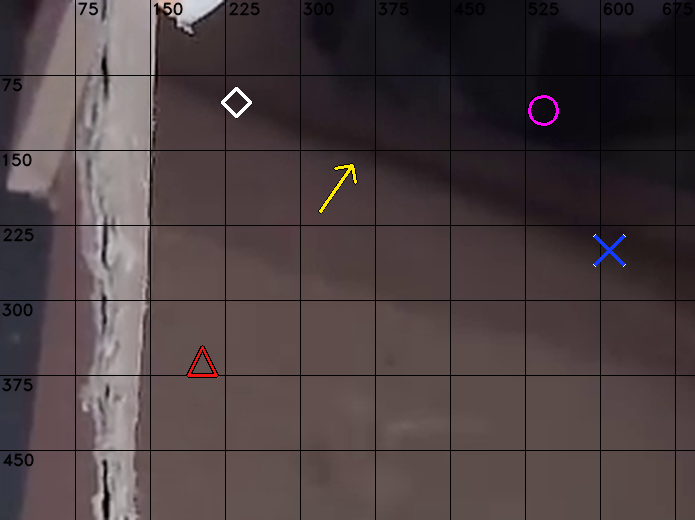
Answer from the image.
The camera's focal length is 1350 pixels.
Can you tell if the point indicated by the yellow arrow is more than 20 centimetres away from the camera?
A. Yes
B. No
A
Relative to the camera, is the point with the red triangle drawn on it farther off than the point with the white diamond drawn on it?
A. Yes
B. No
B
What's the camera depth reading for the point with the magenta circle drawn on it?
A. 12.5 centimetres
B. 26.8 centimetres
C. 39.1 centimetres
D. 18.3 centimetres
B
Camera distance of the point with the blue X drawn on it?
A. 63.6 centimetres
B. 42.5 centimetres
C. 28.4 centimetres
C
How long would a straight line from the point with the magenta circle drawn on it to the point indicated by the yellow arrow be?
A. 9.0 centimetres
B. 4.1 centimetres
B
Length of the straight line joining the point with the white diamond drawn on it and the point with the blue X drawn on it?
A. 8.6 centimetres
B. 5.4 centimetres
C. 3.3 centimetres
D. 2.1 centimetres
A
